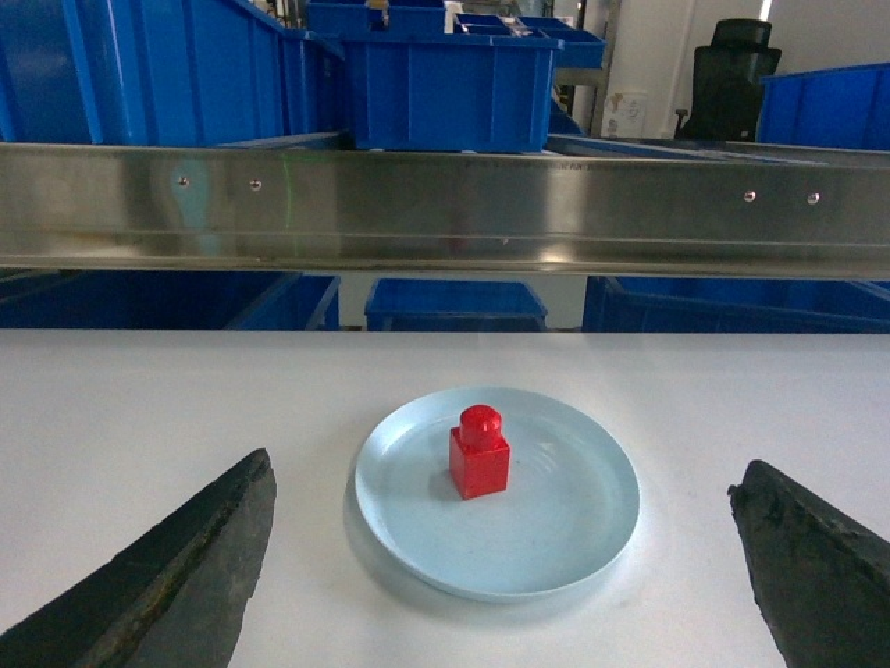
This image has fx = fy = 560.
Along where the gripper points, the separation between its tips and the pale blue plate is 0.168 metres.
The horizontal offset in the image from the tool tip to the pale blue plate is 0.060 metres to the right.
